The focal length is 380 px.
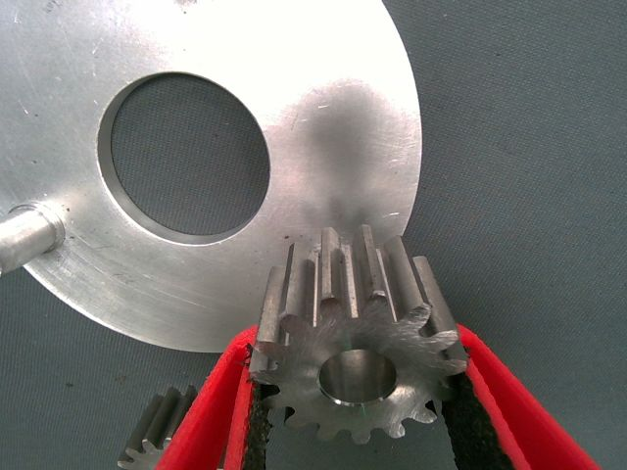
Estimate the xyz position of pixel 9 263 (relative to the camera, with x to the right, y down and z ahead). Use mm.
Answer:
(-77, 6, 94)

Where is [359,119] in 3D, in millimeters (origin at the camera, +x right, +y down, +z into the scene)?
(11, -32, 100)

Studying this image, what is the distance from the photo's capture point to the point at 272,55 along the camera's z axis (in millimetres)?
93

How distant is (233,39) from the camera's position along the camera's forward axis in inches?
3.60

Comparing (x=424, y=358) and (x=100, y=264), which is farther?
(x=100, y=264)

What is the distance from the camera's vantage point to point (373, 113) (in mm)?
99

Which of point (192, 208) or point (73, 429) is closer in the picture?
point (192, 208)

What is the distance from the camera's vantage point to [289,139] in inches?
4.00

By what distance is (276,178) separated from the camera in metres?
0.106

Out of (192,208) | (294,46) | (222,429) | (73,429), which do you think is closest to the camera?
(222,429)

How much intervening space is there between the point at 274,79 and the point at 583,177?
0.307ft

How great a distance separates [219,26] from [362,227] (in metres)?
0.060

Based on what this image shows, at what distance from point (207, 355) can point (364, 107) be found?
10.5 cm

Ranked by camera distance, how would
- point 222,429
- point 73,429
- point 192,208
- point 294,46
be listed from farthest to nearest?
point 73,429
point 192,208
point 294,46
point 222,429

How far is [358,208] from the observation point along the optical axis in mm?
110

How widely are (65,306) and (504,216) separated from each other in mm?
154

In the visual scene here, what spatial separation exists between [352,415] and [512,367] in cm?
9.1

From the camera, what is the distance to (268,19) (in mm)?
89

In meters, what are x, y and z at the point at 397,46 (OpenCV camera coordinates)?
(0.020, -0.049, 0.093)

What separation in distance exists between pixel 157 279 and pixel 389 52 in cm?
9.4

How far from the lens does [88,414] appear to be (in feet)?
0.530

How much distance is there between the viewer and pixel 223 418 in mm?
70

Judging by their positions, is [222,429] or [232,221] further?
[232,221]
